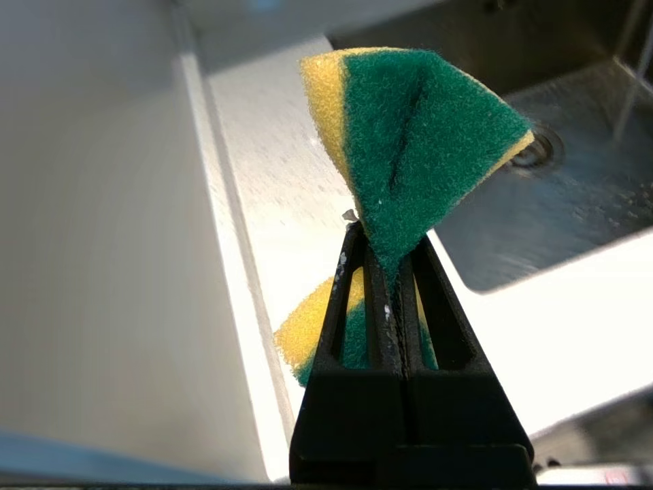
How far off is the point at [651, 327] from the point at [241, 30], in millimeters?
Answer: 555 millimeters
How much farther from the camera is the point at [541, 165] than the point at [649, 257], in millimeters?
Answer: 313 millimeters
Let me check the distance from the point at [598, 319] to the point at [541, 165]. Use millimeters.
Answer: 397 millimeters
Which one is less deep in the scene, the point at [598, 319] or the point at [322, 268]?
Answer: the point at [598, 319]
